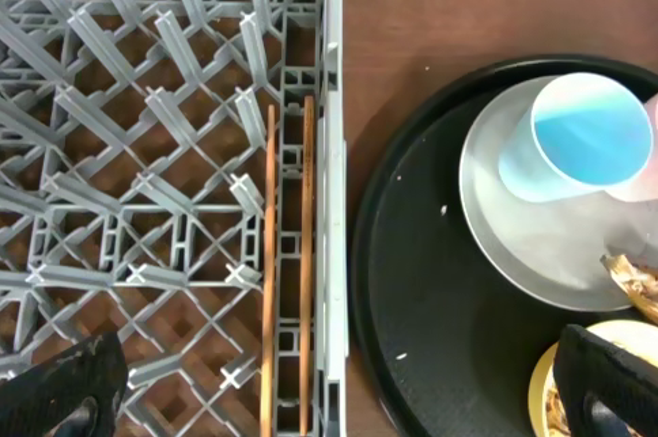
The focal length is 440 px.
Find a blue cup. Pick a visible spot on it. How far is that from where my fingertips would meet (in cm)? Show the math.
Where the fingertips would meet: at (339, 352), depth ≈ 9.5 cm
Blue cup: at (579, 145), depth ≈ 30.5 cm
Ahead = object depth - fingertip depth = 30.5 - 9.5 = 21.0 cm
Right of the fingertips ≈ 16.5 cm
Down from the fingertips ≈ -6.9 cm
Total distance = √(ahead² + right² + down²) = √(21.0² + 16.5² + (-6.9)²) = 27.6 cm
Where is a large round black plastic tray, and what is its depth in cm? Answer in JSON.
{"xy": [456, 333], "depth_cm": 32.4}
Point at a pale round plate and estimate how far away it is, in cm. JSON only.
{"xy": [543, 242], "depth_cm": 34.3}
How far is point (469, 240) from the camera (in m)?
0.34
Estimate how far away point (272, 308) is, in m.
0.30
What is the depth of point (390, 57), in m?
0.38
